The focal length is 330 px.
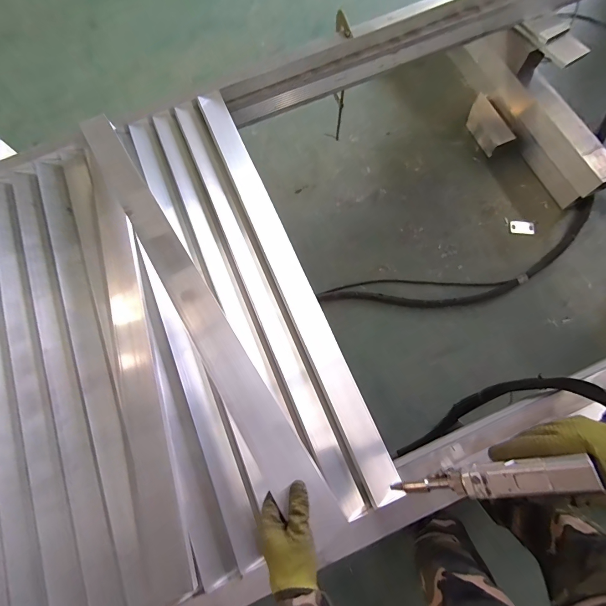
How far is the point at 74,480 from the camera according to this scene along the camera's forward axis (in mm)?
735

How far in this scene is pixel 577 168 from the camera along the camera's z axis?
48.66 inches

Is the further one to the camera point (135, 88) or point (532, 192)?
point (135, 88)

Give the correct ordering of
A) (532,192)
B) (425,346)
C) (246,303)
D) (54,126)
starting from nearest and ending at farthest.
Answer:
(246,303) < (425,346) < (532,192) < (54,126)

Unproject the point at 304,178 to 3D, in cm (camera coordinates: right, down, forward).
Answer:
(0.7, -55.5, 145.5)

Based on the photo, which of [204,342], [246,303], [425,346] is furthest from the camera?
[425,346]

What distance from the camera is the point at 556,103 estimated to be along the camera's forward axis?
123.8 cm

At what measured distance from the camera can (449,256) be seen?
1.32 meters

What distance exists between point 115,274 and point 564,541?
1106 mm

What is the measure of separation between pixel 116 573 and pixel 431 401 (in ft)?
3.20

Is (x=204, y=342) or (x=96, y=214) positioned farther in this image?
(x=96, y=214)

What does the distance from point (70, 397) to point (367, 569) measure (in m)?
0.96

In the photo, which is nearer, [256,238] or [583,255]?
[256,238]

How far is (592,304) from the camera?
122.3 cm

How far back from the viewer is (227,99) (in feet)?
3.43

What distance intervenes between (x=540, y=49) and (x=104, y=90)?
1.93 meters

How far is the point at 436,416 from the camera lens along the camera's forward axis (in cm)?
112.0

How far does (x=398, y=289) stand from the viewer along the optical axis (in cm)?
127.5

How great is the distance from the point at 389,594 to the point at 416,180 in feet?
4.81

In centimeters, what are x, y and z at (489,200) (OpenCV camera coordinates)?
(79.0, -43.3, 137.9)

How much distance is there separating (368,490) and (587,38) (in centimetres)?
232.1

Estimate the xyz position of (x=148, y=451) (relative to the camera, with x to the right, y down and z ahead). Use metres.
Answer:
(-0.341, 0.329, 0.720)

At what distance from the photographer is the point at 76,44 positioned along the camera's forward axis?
5.494ft
